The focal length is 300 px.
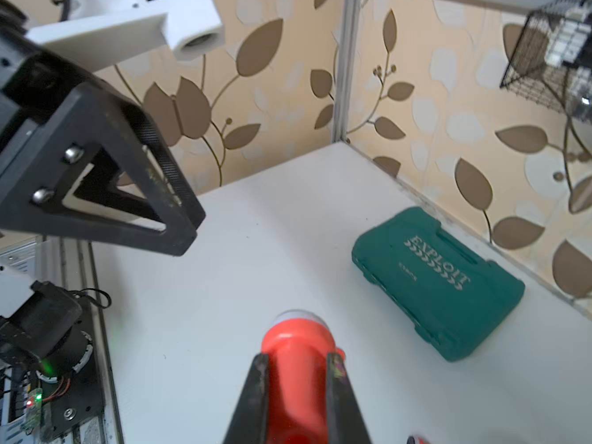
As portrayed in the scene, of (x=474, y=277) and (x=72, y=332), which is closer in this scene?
(x=72, y=332)

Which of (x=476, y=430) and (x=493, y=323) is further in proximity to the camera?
(x=493, y=323)

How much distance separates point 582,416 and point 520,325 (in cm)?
12.6

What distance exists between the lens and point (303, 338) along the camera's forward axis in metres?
0.105

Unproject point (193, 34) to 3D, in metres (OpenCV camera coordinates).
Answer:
(-0.055, -0.095, 0.156)

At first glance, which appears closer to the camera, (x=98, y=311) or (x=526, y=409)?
(x=526, y=409)

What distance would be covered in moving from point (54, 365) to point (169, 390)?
0.549 ft

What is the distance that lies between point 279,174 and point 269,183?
0.152 feet

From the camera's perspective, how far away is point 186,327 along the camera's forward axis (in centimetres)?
51.5

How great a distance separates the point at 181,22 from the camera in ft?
0.506

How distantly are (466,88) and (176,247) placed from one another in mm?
663

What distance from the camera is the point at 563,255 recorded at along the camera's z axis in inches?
21.94

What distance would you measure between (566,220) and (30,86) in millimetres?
730

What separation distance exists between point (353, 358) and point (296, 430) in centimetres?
44.4

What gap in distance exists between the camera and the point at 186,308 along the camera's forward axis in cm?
53.7

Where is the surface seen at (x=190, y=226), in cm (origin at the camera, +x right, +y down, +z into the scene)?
(-5.6, 0.2, 15.9)

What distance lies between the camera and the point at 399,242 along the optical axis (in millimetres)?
576

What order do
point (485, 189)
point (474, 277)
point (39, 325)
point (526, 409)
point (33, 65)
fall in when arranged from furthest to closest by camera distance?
point (485, 189) > point (474, 277) > point (526, 409) > point (39, 325) > point (33, 65)

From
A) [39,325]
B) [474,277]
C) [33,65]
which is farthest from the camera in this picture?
[474,277]

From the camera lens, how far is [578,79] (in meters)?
0.324

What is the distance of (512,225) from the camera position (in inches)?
24.35

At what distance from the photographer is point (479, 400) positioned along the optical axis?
43.5 cm

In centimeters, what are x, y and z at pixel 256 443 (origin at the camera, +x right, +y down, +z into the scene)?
(-0.8, 4.2, 6.3)
